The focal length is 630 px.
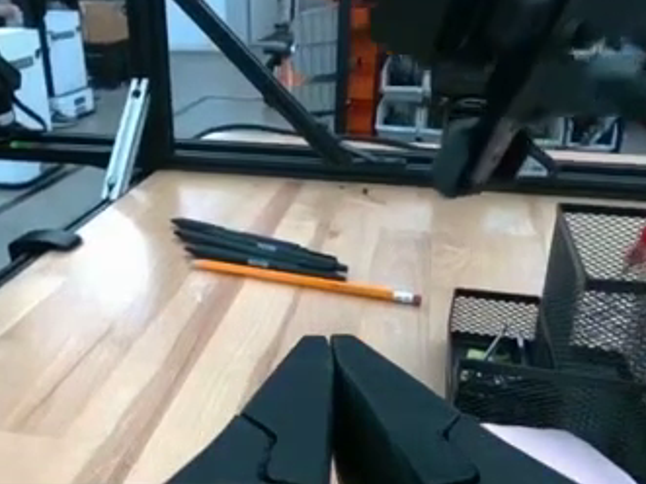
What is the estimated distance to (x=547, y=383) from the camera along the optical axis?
11.86 inches

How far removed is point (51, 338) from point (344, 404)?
36.2cm

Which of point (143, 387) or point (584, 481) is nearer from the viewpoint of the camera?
point (584, 481)

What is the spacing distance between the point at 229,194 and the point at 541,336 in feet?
1.228

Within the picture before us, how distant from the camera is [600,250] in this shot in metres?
0.353

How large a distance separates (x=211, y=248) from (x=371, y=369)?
44.2 cm

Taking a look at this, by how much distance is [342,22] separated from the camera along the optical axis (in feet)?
7.589

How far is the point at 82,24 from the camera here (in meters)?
3.550

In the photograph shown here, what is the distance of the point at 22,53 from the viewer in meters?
2.980

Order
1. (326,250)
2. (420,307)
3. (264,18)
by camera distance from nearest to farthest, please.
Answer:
(420,307)
(326,250)
(264,18)

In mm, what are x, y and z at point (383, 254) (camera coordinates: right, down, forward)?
(48, 11, 532)

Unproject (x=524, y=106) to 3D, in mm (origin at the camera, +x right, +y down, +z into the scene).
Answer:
(87, -59, 286)

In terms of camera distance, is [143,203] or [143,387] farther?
[143,203]

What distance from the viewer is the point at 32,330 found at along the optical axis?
1.331 feet

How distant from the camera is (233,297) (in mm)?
458

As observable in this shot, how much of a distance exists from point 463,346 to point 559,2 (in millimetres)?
211

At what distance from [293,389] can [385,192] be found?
59.0 cm

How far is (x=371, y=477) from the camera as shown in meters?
0.076

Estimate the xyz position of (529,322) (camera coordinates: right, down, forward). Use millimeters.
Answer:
(123, 49, 393)

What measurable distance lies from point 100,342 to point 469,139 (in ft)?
0.842

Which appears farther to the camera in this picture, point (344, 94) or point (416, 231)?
point (344, 94)

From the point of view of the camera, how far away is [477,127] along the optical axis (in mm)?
306

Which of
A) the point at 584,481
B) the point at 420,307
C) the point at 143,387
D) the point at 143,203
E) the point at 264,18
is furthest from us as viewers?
the point at 264,18
